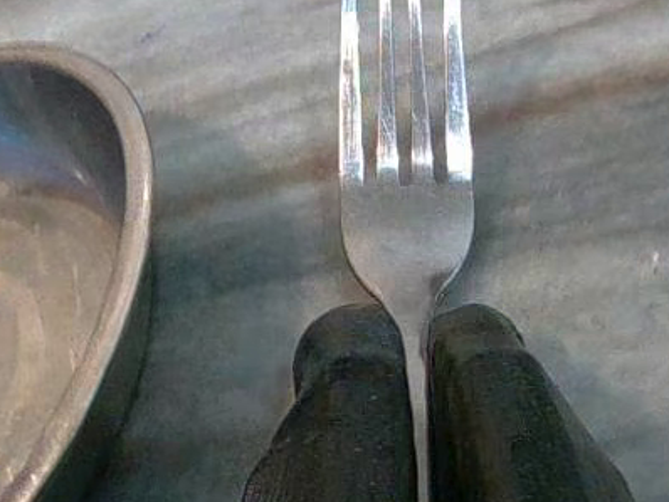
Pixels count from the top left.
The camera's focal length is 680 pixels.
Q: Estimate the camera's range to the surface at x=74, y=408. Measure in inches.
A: 3.3in
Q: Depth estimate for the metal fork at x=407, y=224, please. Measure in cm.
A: 12.7cm
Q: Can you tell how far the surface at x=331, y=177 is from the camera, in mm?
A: 137mm
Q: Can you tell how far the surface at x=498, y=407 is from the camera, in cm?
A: 7.1cm
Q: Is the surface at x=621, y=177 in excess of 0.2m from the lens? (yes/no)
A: no
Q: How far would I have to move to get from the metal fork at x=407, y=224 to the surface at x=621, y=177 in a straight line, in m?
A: 0.037m
